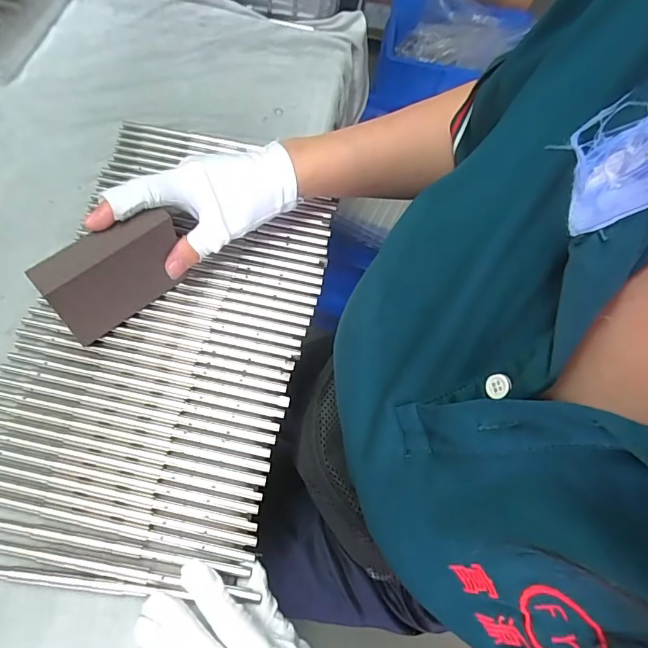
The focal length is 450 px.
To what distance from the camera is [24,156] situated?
16.09 inches

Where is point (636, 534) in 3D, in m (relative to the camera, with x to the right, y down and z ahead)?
(0.105, 0.072, 0.158)

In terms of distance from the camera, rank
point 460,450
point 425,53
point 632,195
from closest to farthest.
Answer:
point 632,195 → point 460,450 → point 425,53

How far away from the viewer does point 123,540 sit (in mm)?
274

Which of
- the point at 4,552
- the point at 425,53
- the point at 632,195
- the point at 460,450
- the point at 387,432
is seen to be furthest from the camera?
the point at 425,53

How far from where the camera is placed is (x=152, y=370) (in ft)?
1.078

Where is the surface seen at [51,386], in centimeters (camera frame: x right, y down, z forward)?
(-20.3, 4.7, 31.5)

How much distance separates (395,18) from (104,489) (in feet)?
5.038

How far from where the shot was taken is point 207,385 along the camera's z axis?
1.081 ft

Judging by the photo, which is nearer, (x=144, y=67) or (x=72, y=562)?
(x=72, y=562)

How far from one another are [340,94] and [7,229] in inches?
13.74

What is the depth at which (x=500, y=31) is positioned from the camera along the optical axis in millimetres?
1296

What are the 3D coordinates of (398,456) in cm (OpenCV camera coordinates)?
(3.7, 6.8, 22.7)

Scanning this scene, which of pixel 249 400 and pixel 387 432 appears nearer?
pixel 387 432

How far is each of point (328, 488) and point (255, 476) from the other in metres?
0.093

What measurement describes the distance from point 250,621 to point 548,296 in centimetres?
23.4

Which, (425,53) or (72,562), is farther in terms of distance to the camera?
(425,53)

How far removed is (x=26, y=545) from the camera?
266mm

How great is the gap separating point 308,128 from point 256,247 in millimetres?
162

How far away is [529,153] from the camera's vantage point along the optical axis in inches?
8.17

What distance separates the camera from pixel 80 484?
0.940 ft

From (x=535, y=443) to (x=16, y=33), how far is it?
23.07 inches

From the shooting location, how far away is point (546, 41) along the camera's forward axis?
0.802 feet
